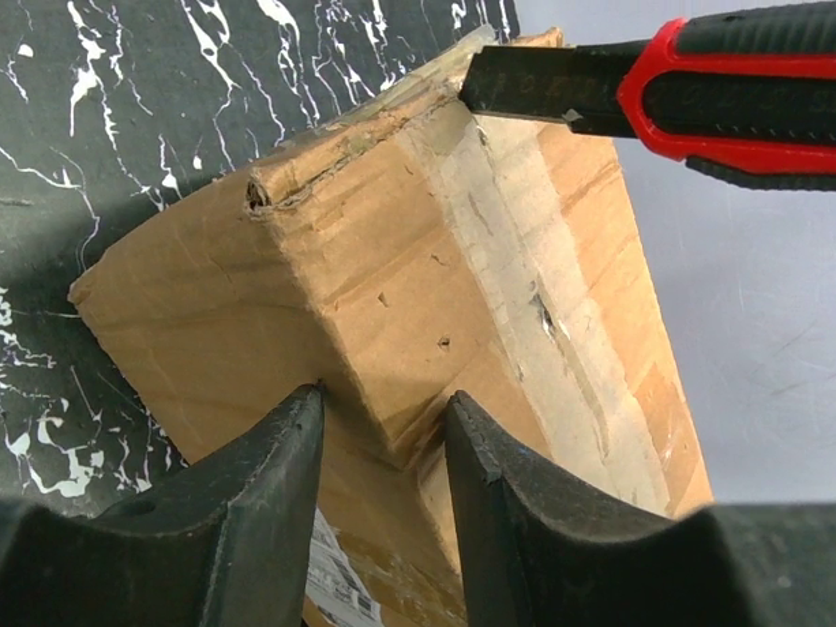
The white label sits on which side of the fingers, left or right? Left
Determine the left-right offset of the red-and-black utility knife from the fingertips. Right 3.1 inches
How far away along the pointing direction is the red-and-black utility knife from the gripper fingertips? 0.7 inches
